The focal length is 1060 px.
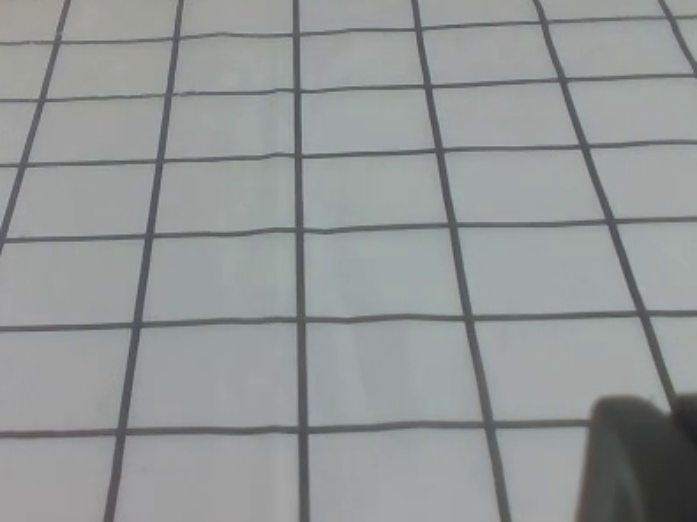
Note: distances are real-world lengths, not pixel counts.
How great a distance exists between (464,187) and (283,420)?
0.364ft

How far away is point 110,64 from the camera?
0.411 meters

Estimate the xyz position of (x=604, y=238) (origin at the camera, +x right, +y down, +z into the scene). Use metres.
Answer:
(0.077, -0.007, 0.332)

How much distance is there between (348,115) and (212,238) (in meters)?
0.079

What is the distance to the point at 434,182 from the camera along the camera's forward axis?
1.161 ft

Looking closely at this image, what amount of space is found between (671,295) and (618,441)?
8.58 inches

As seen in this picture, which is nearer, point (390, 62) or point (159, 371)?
point (159, 371)

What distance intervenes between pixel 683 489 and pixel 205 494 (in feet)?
0.612

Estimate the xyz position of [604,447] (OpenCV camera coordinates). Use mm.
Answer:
(26, 19, 111)

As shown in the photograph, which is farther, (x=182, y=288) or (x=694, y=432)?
(x=182, y=288)

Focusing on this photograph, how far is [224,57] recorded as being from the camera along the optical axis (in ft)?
1.353

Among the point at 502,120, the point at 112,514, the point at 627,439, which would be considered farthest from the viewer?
the point at 502,120

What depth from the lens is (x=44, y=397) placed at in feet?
0.945

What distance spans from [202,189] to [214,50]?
86 mm

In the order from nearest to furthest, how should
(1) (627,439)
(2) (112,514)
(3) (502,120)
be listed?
(1) (627,439) < (2) (112,514) < (3) (502,120)

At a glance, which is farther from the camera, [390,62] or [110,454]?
[390,62]

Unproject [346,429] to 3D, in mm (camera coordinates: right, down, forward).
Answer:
(0, 44, 279)

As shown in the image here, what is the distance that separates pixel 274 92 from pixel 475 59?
0.252 ft

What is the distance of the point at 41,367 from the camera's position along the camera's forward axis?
0.971ft

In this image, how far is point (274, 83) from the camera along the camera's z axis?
15.73 inches

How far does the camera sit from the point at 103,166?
0.363 meters

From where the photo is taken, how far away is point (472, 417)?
0.282 m

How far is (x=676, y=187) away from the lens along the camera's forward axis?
34.9cm
